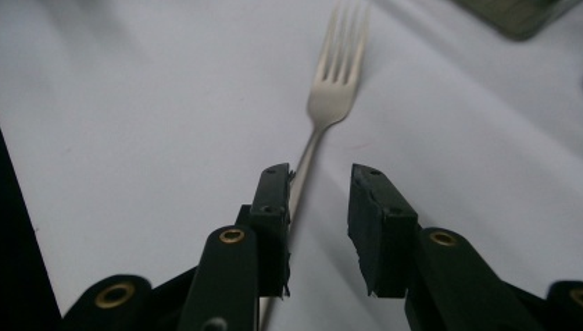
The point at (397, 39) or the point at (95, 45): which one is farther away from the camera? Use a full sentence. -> As for the point at (397, 39) and the point at (95, 45), the farther away is the point at (95, 45).
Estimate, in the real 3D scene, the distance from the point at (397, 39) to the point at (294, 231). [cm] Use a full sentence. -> In the real scene, the point at (397, 39) and the point at (294, 231) are separated by 12.2 cm, point to point.
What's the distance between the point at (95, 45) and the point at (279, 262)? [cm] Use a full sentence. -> In the real scene, the point at (95, 45) and the point at (279, 262) are separated by 22.1 cm, point to point.
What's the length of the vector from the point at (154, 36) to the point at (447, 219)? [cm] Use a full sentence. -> Taking depth into account, the point at (154, 36) and the point at (447, 219) are 20.7 cm apart.
